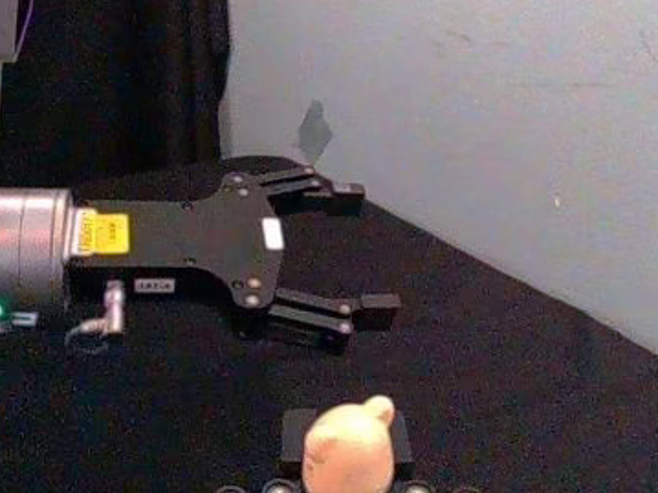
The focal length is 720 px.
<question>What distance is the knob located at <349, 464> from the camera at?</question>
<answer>13.3 cm</answer>
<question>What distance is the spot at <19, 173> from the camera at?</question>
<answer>88.9 cm</answer>
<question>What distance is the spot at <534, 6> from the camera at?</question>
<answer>52.6 cm</answer>
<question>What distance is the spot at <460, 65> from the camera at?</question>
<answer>60.2 cm</answer>
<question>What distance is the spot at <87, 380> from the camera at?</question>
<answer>46.3 cm</answer>
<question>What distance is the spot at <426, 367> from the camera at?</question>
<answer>48.5 cm</answer>
